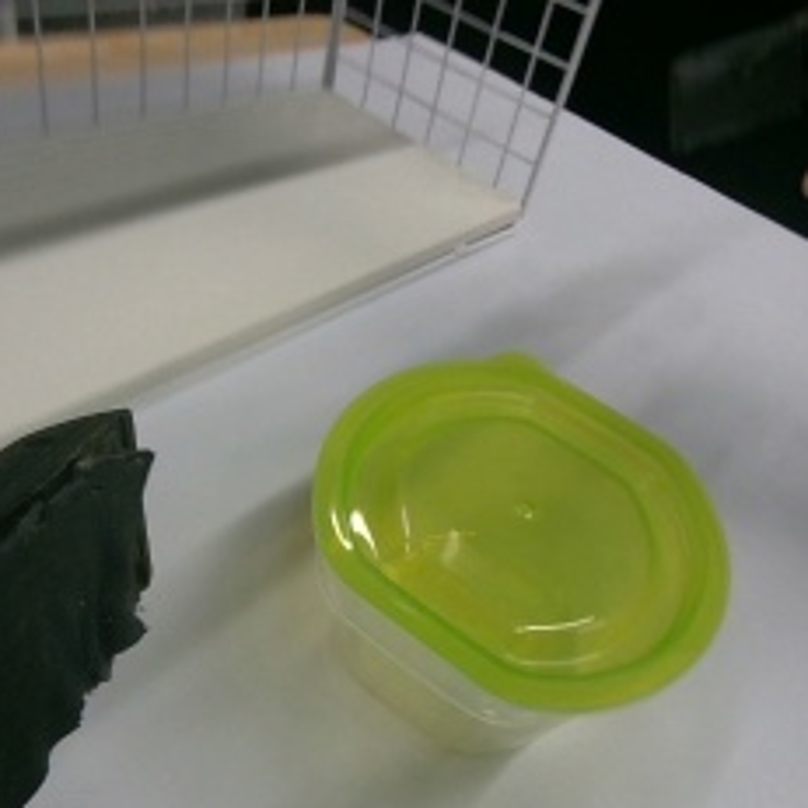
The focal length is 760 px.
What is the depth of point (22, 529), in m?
0.067
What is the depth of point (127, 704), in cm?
18.9
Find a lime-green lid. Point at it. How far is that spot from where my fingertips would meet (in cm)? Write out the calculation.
Where the fingertips would meet: at (505, 467), depth ~ 11.4 cm
Lime-green lid: at (515, 519), depth ~ 19.3 cm
Ahead = object depth - fingertip depth = 19.3 - 11.4 = 7.9 cm
Right of the fingertips ~ 0.9 cm
Down from the fingertips ~ 1.8 cm
Distance = sqrt(ahead**2 + right**2 + down**2) = sqrt(7.9**2 + 0.9**2 + 1.8**2) = 8.2 cm
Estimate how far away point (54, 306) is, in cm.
26.4
